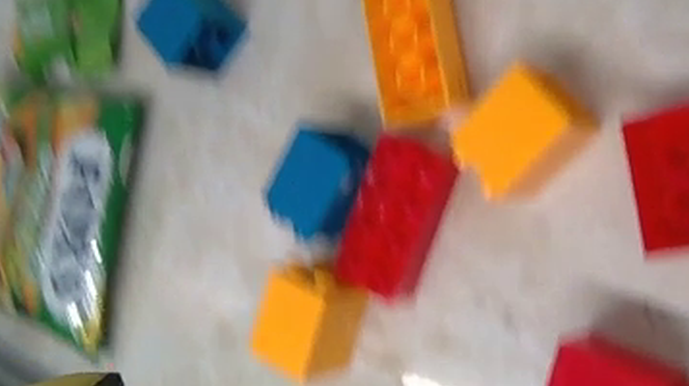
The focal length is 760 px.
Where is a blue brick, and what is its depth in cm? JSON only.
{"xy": [315, 178], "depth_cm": 31.0}
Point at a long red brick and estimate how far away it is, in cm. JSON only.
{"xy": [396, 213], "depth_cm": 30.3}
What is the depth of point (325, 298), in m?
0.30
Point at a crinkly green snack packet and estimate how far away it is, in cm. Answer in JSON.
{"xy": [39, 203], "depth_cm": 40.5}
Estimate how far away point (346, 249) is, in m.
0.31
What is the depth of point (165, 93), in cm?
40.2
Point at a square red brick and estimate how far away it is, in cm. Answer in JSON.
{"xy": [682, 174], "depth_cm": 25.0}
